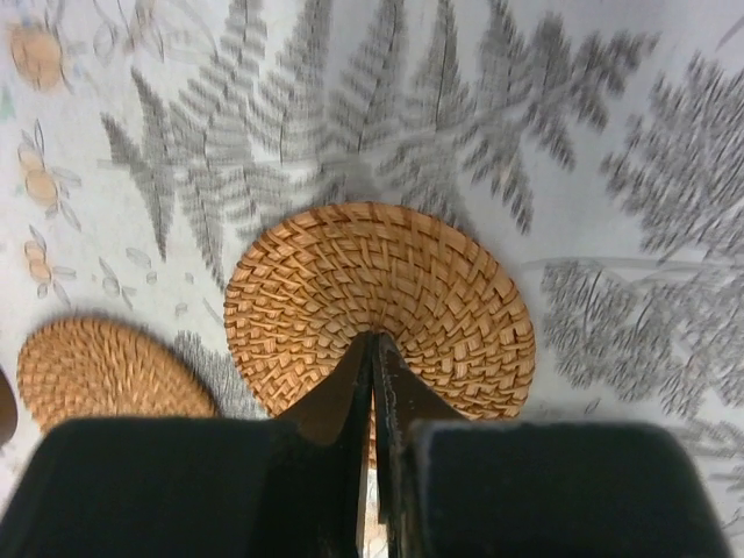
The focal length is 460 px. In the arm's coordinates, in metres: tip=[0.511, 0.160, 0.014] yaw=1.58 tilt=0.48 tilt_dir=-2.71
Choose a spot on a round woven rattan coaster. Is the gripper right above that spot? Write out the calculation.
Round woven rattan coaster: pixel (340, 272)
Going straight down, the gripper lands at: (378, 330)
Offset right in the picture ≈ -0.011 m
Offset up in the picture ≈ 0.023 m
Picture right, in the arm's axes = (cos(yaw), sin(yaw)) = (cos(1.58), sin(1.58)) = (-0.009, 1.000)
Picture up, in the arm's axes = (-sin(yaw), cos(yaw)) = (-1.000, -0.009)
Move = offset right × picture right + offset up × picture up = -0.011 × (-0.009, 1.000) + 0.023 × (-1.000, -0.009) = (-0.023, -0.011) m
Target = tip + move = (0.511, 0.160) + (-0.023, -0.011) = (0.488, 0.149) m
Length of the move = √((-0.023)² + (-0.011)²) = 0.025 m
Lined up (within 0.02 m)? 0.025 ≥ 0.02, so no
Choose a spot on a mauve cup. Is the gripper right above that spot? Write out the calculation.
Mauve cup: pixel (8, 412)
Going straight down, the gripper lands at: (378, 330)
Offset right in the picture ≈ -0.180 m
Offset up in the picture ≈ -0.065 m
Picture right, in the arm's axes = (cos(yaw), sin(yaw)) = (cos(1.58), sin(1.58)) = (-0.009, 1.000)
Picture up, in the arm's axes = (-sin(yaw), cos(yaw)) = (-1.000, -0.009)
Move = offset right × picture right + offset up × picture up = -0.180 × (-0.009, 1.000) + (-0.065) × (-1.000, -0.009) = (0.067, -0.179) m
Target = tip + move = (0.511, 0.160) + (0.067, -0.179) = (0.578, -0.019) m
Length of the move = √(0.067² + (-0.179)²) = 0.191 m
Lined up (within 0.02 m)? 0.191 ≥ 0.02, so no
